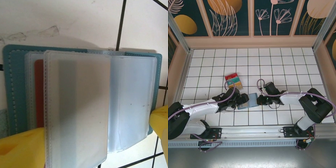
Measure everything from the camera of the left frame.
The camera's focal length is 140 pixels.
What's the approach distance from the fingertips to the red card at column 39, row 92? about 1.1 cm
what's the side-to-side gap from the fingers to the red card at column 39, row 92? left: 4.3 cm
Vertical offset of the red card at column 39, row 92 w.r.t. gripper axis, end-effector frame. up: 2.5 cm
